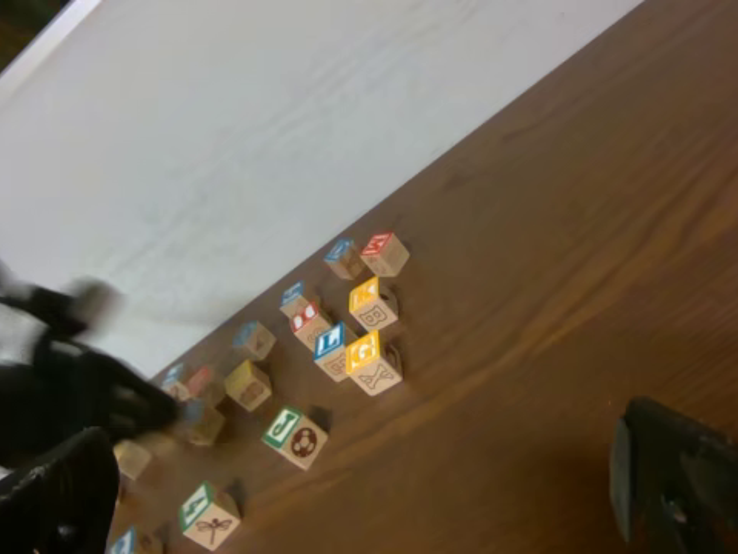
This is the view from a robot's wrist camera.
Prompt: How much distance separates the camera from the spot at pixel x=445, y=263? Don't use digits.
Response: Forty-three centimetres.

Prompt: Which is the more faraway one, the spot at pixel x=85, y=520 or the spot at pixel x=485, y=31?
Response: The spot at pixel x=485, y=31.

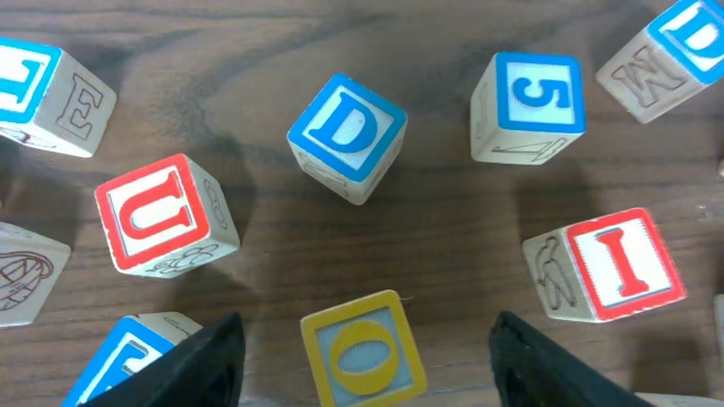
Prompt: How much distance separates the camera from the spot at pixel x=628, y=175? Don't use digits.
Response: Fifteen centimetres.

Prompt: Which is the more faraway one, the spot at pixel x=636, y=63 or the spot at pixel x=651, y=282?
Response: The spot at pixel x=636, y=63.

